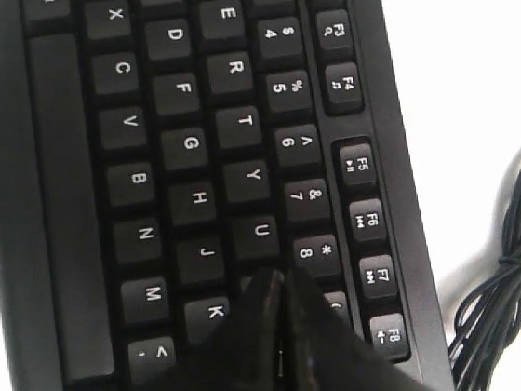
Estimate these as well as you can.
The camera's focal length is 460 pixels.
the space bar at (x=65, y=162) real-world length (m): 0.112
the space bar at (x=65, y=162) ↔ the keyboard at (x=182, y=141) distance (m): 0.038
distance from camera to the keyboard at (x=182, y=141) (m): 0.153
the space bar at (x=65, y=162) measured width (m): 0.016
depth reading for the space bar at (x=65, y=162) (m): 0.151
